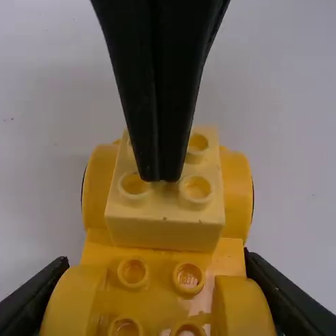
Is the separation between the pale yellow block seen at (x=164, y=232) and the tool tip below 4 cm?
Yes
